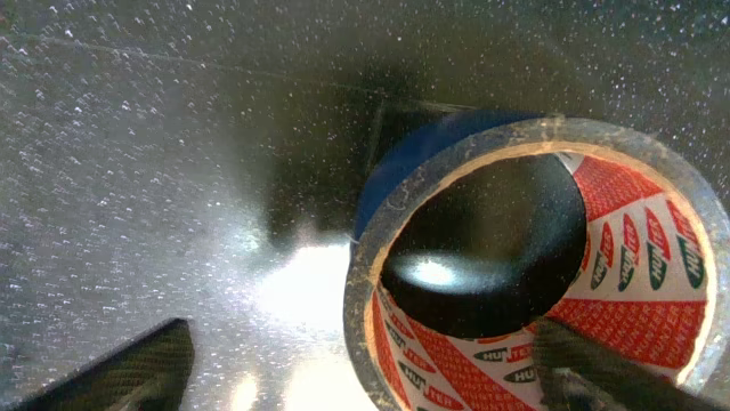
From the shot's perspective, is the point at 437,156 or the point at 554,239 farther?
the point at 554,239

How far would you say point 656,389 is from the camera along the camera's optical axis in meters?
0.064

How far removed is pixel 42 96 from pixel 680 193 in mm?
180

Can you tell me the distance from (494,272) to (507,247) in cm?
1.0

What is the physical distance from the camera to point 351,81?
0.387 ft

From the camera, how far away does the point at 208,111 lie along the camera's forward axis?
0.401ft

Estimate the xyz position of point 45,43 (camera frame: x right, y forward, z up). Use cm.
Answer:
(-10.1, 11.8, 5.3)

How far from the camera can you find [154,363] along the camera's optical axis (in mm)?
76

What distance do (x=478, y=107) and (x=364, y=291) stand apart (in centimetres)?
7.3

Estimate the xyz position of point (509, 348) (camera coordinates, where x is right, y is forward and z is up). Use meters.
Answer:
(0.049, 0.125, -0.047)

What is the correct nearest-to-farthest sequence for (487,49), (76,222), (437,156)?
(437,156)
(487,49)
(76,222)

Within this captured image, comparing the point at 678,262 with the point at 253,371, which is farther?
the point at 253,371

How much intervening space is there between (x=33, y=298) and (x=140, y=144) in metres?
0.079

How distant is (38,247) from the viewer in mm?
138

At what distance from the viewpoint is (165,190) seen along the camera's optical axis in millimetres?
130

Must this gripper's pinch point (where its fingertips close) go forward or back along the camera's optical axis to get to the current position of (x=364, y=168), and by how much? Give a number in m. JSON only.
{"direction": "forward", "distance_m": 0.026}

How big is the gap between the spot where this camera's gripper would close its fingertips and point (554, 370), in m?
0.046

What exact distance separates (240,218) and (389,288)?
5.9cm

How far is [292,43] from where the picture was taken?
11.6 cm

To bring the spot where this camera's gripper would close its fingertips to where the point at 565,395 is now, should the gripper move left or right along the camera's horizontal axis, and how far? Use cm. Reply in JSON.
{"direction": "right", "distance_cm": 4.4}

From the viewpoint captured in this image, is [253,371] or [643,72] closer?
[643,72]

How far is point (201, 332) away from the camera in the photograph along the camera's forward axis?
0.476 ft

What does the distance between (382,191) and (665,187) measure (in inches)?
2.28

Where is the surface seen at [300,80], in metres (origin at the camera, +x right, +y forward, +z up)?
(-0.020, 0.119, 0.041)

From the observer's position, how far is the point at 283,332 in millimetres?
144

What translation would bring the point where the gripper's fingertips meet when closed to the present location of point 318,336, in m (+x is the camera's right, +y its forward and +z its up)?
(-0.017, 0.044, -0.018)

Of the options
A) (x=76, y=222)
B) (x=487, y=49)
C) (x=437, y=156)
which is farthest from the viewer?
(x=76, y=222)
